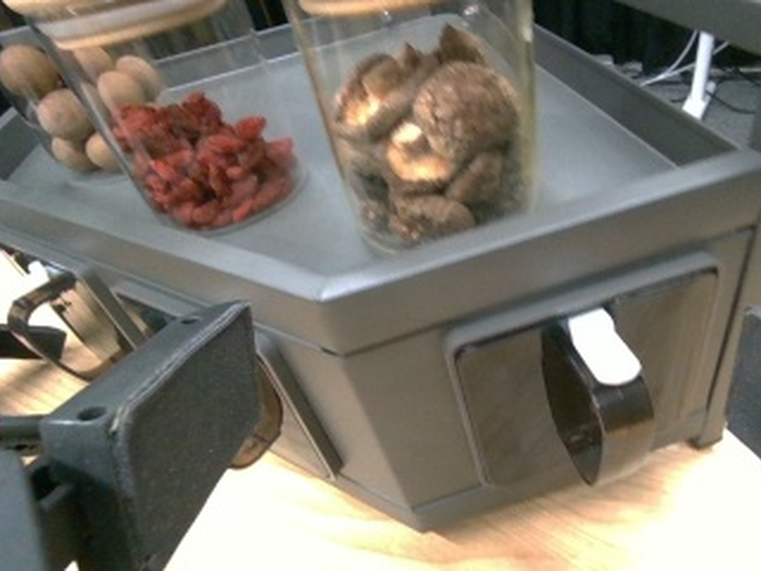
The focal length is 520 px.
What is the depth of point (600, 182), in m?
0.178
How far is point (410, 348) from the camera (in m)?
0.143
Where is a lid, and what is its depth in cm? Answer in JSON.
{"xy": [77, 27], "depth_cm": 14.8}
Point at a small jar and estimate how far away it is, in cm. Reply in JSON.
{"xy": [419, 65], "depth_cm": 12.5}
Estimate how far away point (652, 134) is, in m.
0.186
